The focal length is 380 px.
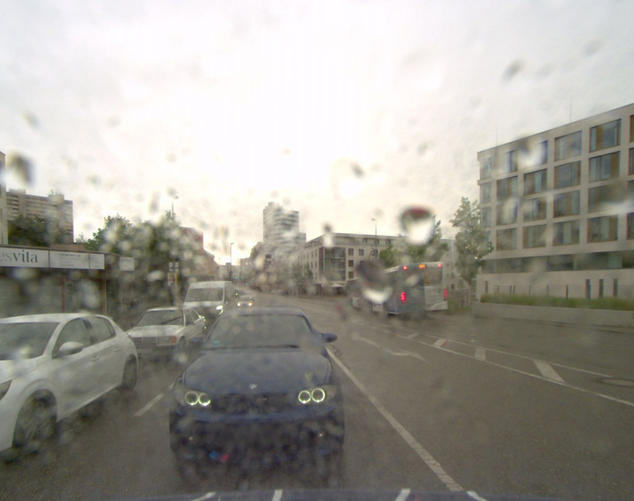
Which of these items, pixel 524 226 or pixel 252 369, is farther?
pixel 524 226

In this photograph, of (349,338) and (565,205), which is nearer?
(349,338)

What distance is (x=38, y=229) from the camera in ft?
181

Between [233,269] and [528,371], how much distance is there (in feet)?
196

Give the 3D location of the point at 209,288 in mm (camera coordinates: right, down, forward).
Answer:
(-5423, 1890, 17987)

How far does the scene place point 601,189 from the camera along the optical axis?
45016 mm

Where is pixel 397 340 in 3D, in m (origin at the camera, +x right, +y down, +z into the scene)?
(2.66, 3.14, 12.92)

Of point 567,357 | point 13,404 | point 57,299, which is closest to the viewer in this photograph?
point 13,404

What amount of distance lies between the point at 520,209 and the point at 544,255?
6.39 m

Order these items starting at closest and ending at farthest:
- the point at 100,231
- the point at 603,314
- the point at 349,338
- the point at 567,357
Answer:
1. the point at 567,357
2. the point at 349,338
3. the point at 603,314
4. the point at 100,231

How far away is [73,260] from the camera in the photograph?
17.7 metres

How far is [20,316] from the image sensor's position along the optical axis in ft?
53.6

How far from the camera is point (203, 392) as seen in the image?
333 centimetres

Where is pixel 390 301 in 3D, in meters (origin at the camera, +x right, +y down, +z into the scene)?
(4.28, 3.17, 23.10)

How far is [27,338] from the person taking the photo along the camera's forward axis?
14.2ft

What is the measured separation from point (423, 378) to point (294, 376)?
4454 mm

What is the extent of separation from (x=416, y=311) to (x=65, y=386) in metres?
18.0

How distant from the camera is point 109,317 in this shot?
24.3 m

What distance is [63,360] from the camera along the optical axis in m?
4.09

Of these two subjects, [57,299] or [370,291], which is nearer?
[57,299]

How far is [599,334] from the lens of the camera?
46.7 feet

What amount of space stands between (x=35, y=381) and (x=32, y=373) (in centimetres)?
12

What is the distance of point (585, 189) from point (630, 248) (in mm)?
7799
